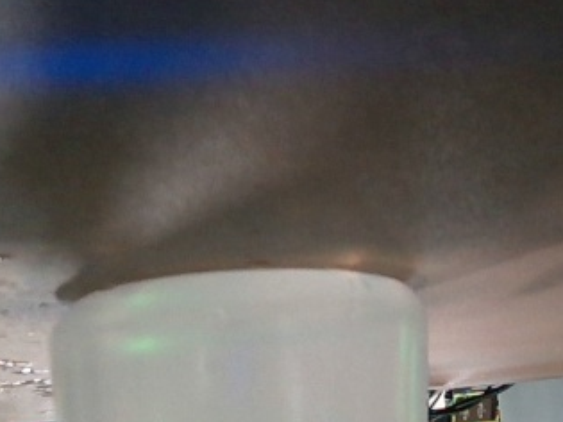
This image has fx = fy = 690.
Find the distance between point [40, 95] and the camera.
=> Roughly 54 mm.
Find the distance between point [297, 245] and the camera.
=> Roughly 99 mm.
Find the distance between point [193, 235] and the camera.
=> Roughly 91 mm.
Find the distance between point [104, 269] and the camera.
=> Roughly 106 mm.
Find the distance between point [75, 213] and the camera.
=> Roughly 80 mm.
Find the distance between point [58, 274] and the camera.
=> Roughly 108 mm.
